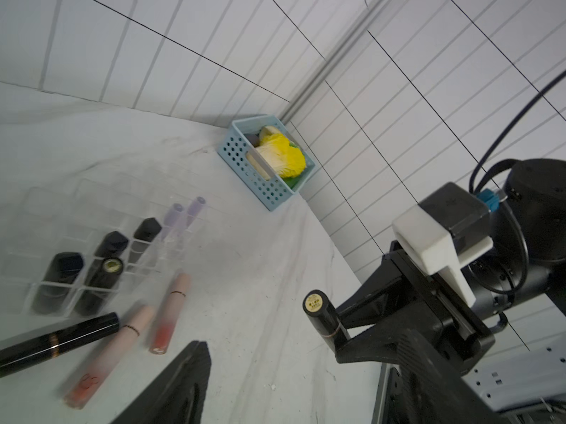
Can you tell if point 8,253 is closer to the camera than point 12,145? Write 1 for yes and 0 for no.
1
Checking: how far is point 153,94 from my camera right now, in millimetres? Reply in plain English.
The camera is separated from point 153,94 by 482mm.
Estimate the real-world distance between point 12,145 and point 36,208. Give it in millimetres. Reply in plain English.
The 3D distance between point 12,145 and point 36,208 comes to 85mm.
Looking at this photo, is point 203,374 farther from the camera than point 47,110? Write 1 for yes and 0 for no.
0
Point 277,354 — depth, in millimetres? Reply in plain English.
Relative to the camera, point 277,354 sits at a depth of 376mm.
What's the range from the camera to point 36,208, in millimetres? Reply in plain English.
The picture puts point 36,208 at a depth of 265mm.
Based on this photo, what's the distance between point 8,253 and point 203,374, in millimetres? Reply in plain English.
Taking depth into account, point 8,253 and point 203,374 are 269mm apart.
Tell me the distance between point 153,94 and point 47,110. Give it in millimetres. Reply in plain English.
distance from point 153,94 to point 47,110 is roughly 182mm
